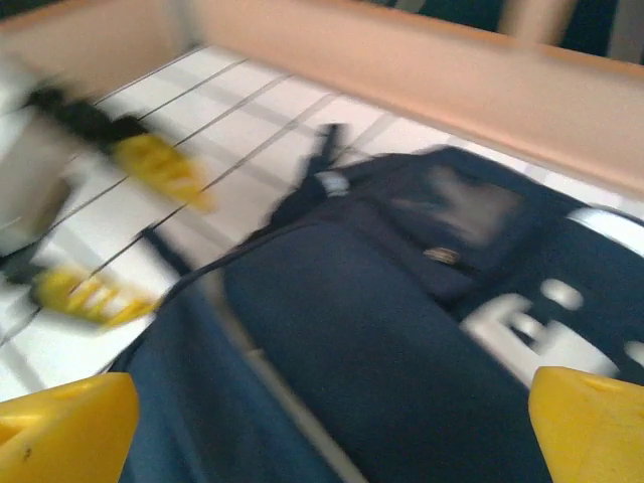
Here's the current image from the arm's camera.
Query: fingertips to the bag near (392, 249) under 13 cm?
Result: No.
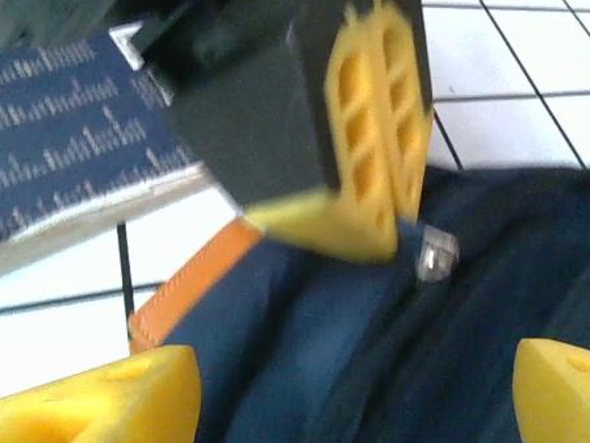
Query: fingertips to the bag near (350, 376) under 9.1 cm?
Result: Yes.
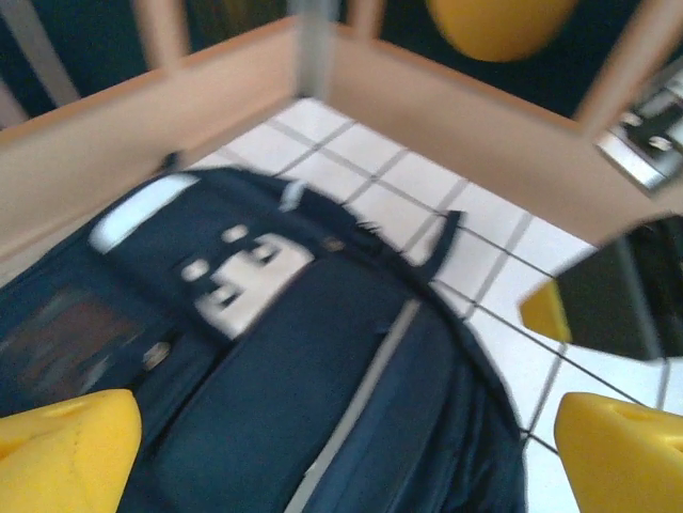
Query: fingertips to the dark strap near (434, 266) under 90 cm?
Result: Yes.
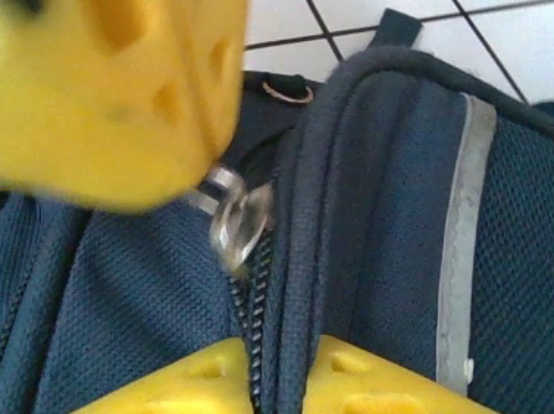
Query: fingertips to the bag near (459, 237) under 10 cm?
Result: Yes.
